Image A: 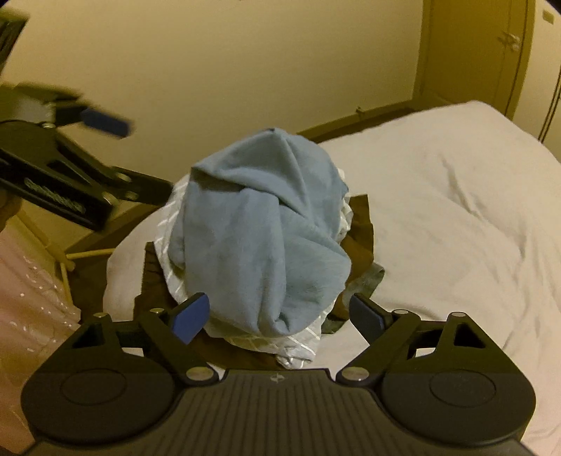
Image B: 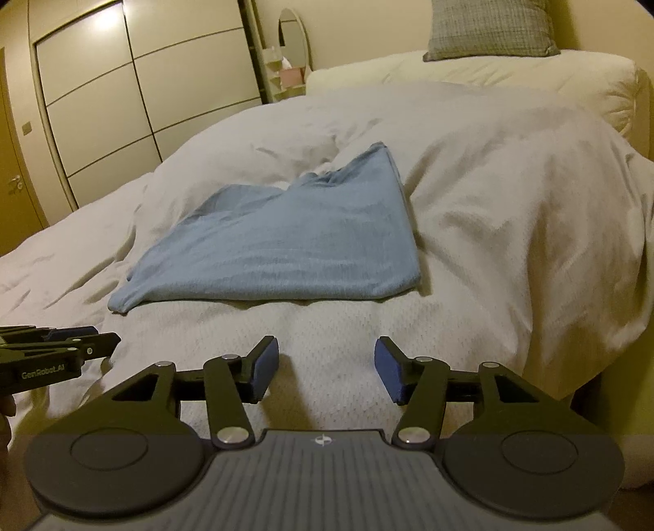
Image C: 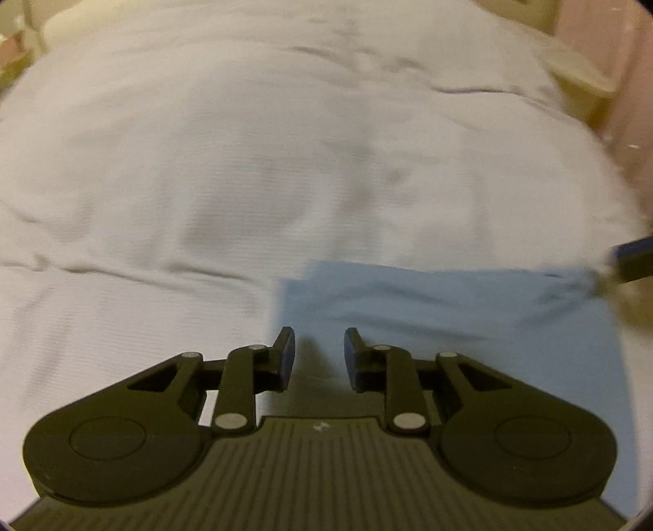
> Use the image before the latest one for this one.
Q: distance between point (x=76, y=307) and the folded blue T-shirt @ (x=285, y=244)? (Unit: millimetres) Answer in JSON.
{"answer_mm": 285}
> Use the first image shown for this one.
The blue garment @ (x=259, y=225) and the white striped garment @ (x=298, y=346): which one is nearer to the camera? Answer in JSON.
{"answer": "blue garment"}
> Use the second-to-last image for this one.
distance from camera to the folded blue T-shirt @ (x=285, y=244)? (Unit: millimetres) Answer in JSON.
{"answer_mm": 254}
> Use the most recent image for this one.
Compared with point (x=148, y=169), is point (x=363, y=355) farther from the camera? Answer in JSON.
{"answer": false}
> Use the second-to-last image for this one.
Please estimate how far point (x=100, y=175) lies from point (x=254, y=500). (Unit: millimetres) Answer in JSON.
{"answer_mm": 2417}
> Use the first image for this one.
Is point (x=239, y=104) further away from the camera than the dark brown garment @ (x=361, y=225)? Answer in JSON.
{"answer": true}
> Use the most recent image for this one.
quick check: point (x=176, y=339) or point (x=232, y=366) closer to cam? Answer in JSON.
{"answer": "point (x=232, y=366)"}
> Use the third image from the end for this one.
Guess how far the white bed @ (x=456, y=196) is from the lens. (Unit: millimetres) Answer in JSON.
{"answer_mm": 458}
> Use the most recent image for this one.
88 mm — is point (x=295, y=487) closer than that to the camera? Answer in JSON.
{"answer": true}
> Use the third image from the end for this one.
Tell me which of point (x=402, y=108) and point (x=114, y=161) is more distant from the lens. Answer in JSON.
{"answer": "point (x=402, y=108)"}
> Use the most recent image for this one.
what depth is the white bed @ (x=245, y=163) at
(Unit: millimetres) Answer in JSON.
{"answer_mm": 214}
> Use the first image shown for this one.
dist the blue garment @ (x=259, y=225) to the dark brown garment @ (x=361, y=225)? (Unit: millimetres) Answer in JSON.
{"answer_mm": 262}
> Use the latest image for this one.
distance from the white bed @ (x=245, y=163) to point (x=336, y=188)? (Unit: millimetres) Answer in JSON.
{"answer_mm": 72}
